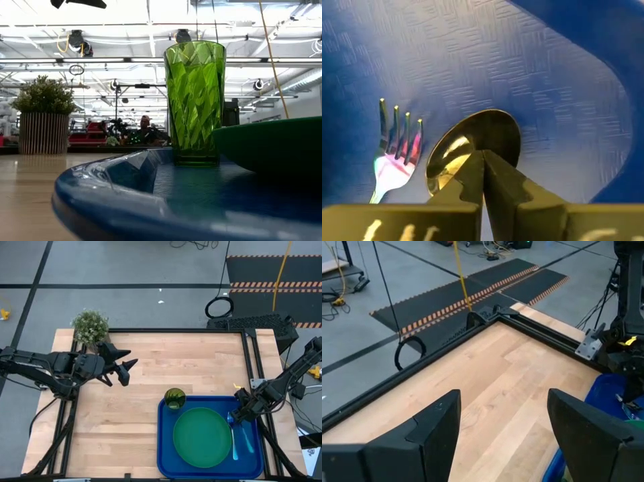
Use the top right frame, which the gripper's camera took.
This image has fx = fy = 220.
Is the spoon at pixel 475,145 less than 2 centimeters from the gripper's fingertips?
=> yes
